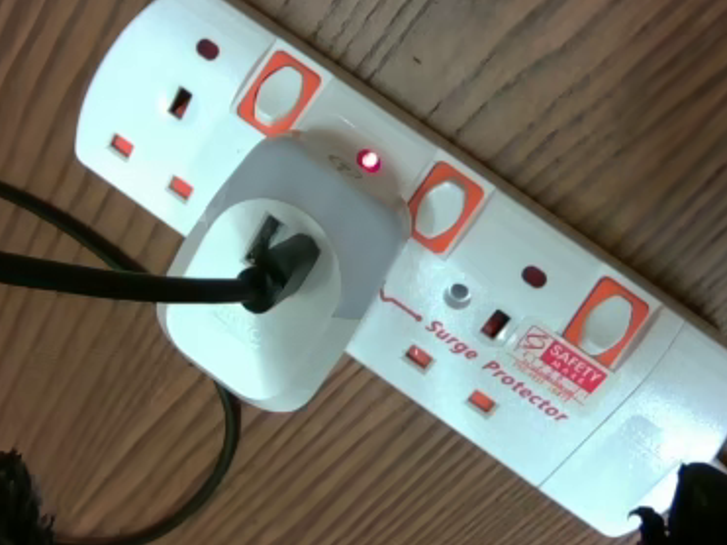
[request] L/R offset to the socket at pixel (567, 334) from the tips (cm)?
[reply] 5.4 centimetres to the right
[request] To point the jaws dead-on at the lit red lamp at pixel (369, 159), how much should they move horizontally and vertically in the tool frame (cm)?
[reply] 0.1 centimetres to the right; 2.4 centimetres up
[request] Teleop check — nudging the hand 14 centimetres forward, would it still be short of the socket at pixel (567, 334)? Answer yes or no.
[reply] no
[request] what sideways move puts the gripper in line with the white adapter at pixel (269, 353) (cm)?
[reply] 2.4 centimetres to the left
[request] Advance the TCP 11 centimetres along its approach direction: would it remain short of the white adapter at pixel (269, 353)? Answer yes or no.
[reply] no
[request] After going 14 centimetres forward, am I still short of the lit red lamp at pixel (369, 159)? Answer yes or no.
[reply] no
